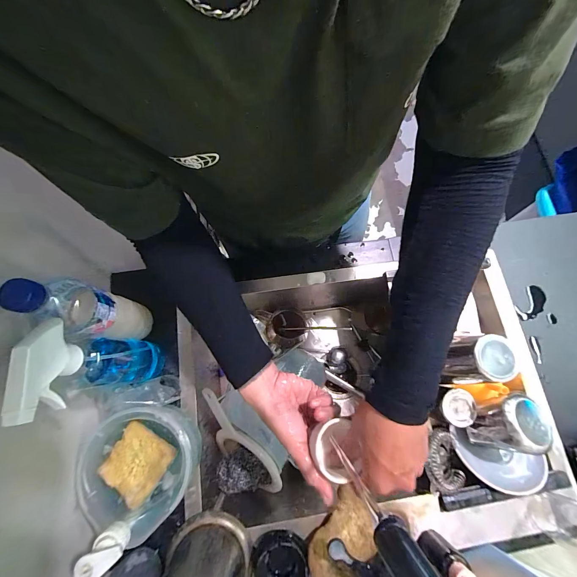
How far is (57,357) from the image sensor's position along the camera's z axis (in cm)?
25.5

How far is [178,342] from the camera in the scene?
1.517 feet

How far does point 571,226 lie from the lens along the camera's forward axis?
1349 millimetres

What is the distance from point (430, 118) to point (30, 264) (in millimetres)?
472

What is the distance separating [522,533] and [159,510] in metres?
0.522

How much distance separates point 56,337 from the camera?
25.8 centimetres

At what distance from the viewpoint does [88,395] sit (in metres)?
0.389

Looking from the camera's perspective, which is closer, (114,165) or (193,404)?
(114,165)

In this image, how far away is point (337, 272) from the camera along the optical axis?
50.7 cm

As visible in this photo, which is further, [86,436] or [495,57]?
[86,436]

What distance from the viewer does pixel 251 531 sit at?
0.393m

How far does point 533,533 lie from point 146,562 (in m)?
0.563

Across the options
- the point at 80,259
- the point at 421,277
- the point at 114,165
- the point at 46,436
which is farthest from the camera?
the point at 80,259

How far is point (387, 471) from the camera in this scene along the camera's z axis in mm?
270

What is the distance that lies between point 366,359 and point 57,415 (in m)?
0.569

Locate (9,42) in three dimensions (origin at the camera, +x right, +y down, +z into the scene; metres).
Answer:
(-0.146, -0.129, 0.143)

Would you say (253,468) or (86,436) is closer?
(86,436)

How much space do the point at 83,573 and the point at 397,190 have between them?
1.743m

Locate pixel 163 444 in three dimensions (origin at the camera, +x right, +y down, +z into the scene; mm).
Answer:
(-169, 210, 368)

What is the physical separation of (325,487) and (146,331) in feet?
1.114

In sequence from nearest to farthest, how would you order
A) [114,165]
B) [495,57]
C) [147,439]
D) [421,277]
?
[495,57] < [114,165] < [421,277] < [147,439]

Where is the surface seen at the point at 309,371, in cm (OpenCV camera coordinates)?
(4.1, 16.8, 55.2)

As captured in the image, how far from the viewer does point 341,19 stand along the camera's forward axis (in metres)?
0.162
